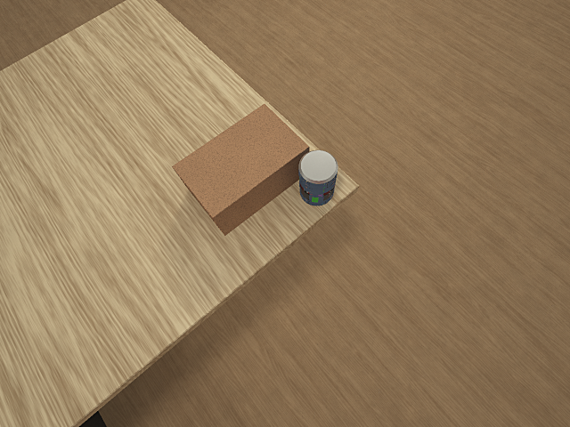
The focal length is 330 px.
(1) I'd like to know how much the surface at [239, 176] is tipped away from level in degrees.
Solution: 0
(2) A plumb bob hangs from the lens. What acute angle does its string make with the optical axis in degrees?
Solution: 23
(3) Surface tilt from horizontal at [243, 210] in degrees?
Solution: 90
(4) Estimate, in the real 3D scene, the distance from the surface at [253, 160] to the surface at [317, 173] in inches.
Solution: 5.1
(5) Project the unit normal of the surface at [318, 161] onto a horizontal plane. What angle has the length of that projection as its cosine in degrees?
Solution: 90
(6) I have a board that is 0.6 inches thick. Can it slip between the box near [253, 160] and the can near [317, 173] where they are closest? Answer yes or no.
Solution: No
